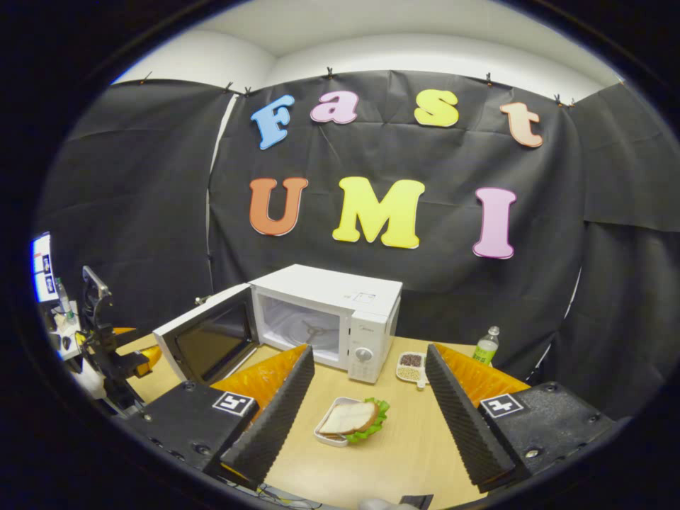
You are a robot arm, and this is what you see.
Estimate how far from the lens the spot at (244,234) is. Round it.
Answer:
111 cm
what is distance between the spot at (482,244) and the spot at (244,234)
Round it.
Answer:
111 cm
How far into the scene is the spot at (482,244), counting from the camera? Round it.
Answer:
74 cm
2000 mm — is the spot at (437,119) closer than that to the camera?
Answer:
yes
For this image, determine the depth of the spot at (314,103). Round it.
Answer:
88 cm
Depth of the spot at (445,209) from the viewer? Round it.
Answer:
79 cm
